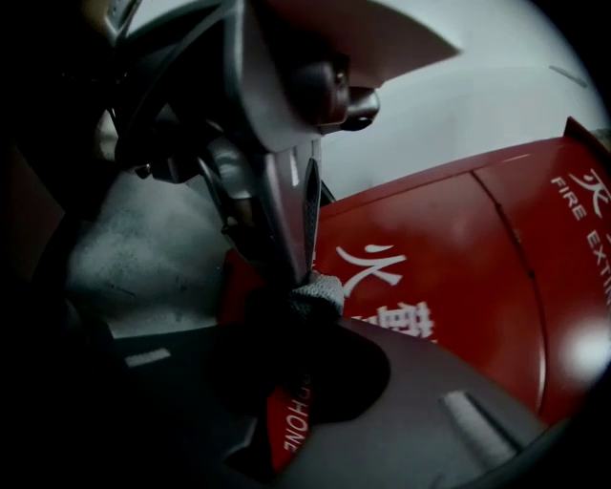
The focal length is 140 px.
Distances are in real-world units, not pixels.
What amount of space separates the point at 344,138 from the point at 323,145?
0.157 ft

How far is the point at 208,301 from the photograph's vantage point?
0.197 m

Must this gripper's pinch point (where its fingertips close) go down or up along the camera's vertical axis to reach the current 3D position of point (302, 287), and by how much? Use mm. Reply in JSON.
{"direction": "up", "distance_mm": 26}

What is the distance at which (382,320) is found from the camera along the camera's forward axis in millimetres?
76

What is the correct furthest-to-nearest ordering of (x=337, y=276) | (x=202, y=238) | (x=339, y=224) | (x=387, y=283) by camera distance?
1. (x=202, y=238)
2. (x=339, y=224)
3. (x=337, y=276)
4. (x=387, y=283)

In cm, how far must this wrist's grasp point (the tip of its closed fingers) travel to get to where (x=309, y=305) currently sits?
3.5

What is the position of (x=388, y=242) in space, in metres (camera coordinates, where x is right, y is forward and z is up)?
(0.060, 0.096, -0.001)

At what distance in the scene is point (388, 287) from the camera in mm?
83

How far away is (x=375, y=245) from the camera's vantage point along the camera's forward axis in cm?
10.0

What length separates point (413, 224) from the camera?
0.089 m

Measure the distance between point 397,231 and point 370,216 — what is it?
0.026 meters

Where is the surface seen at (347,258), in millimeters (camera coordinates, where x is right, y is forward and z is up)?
(34, 109, -14)

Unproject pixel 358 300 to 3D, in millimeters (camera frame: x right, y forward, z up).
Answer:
(37, 90, -40)

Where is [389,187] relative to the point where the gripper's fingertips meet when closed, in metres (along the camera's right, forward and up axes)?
(0.083, 0.008, 0.100)

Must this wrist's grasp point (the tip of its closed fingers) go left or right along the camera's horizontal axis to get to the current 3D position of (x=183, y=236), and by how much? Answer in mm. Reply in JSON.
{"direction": "left", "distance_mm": 185}

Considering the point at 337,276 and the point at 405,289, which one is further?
the point at 337,276

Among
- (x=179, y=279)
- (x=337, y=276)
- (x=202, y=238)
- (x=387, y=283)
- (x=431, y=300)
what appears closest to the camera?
(x=431, y=300)

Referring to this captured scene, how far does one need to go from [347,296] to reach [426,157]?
0.387 m

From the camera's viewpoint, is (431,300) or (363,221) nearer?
(431,300)

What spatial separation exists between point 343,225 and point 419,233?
62 mm

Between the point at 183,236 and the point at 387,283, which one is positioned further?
the point at 183,236

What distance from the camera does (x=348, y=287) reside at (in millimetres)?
99

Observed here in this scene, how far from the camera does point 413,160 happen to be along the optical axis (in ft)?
0.892

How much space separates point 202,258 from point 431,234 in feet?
0.939

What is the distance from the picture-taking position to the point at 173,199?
0.185 meters

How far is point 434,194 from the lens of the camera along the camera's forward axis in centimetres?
8.6

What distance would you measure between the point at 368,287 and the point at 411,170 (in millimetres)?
368
